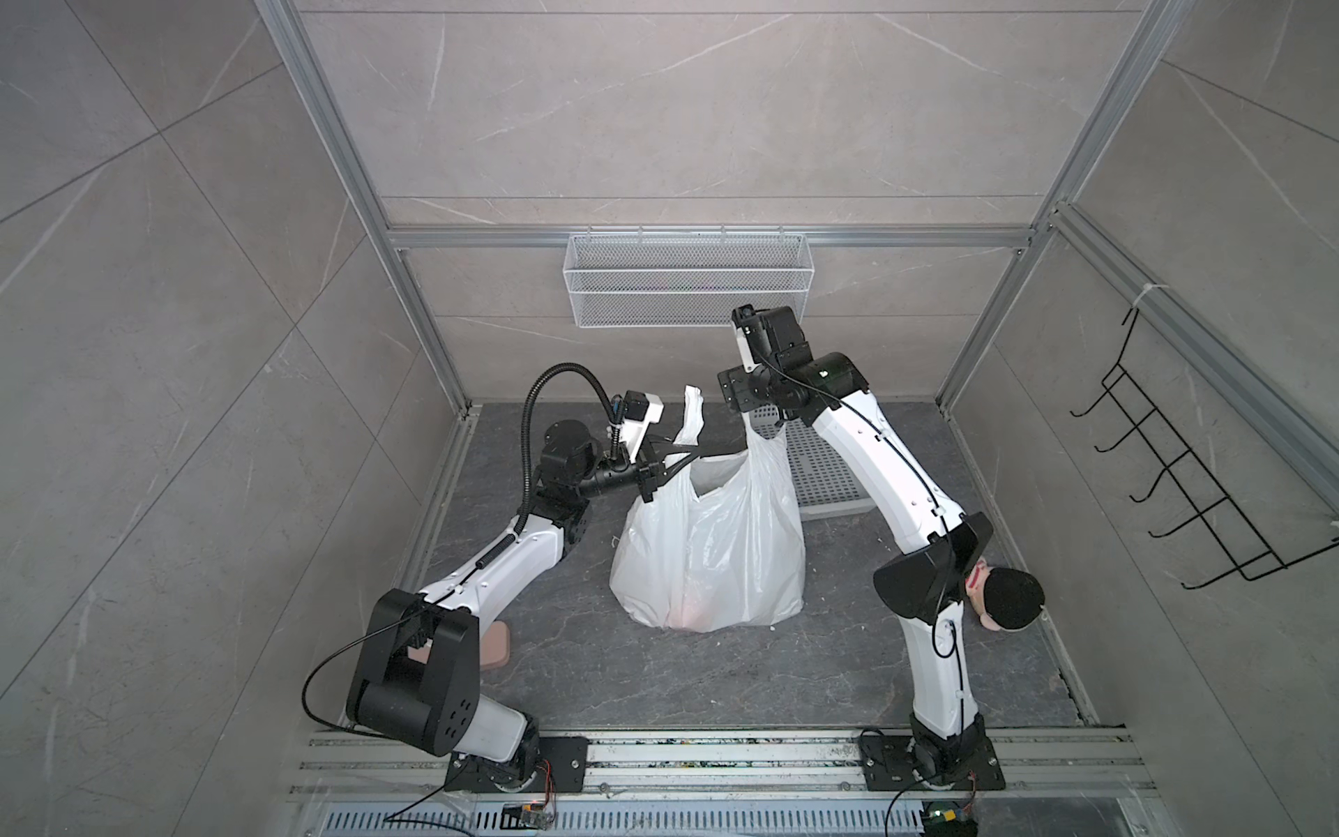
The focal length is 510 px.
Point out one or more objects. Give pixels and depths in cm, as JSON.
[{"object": "white plastic bag", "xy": [716, 543], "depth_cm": 82.0}, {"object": "aluminium mounting rail", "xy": [332, 767], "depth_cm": 76.4}, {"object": "black wire hook rack", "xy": [1252, 559], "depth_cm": 59.5}, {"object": "pink rectangular block", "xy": [496, 639], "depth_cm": 85.3}]
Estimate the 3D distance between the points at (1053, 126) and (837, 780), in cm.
106.9
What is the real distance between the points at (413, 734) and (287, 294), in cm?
64.0
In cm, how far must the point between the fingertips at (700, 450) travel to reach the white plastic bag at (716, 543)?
17.1
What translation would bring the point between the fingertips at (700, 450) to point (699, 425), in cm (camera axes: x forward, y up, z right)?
-3.8, 3.5, -0.3
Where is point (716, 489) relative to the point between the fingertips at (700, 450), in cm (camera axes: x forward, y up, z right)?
7.7, -6.4, 2.9
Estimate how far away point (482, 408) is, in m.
1.228
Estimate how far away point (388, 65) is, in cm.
75.2
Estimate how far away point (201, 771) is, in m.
0.604
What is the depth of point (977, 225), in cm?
93.1
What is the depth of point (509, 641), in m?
0.864
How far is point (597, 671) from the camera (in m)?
0.841
